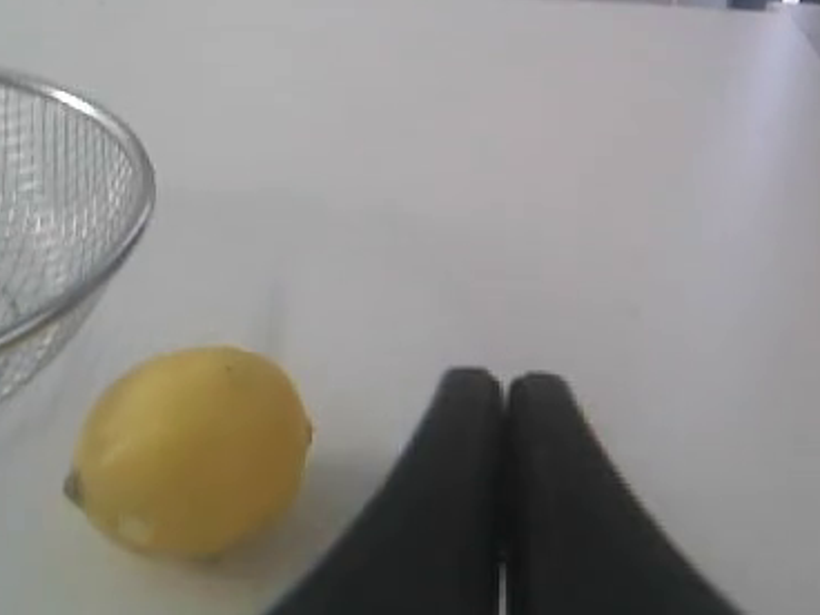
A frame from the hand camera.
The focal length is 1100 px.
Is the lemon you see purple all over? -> No, it's yellow.
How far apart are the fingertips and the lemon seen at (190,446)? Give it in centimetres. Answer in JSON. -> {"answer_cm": 19.3}
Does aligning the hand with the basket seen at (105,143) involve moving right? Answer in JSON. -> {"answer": false}
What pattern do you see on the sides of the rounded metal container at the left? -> Its sides are a fine wire mesh.
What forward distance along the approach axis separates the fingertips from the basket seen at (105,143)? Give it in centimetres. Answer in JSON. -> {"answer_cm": 27.4}
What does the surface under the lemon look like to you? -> It is a smooth, plain, whitish flat surface.
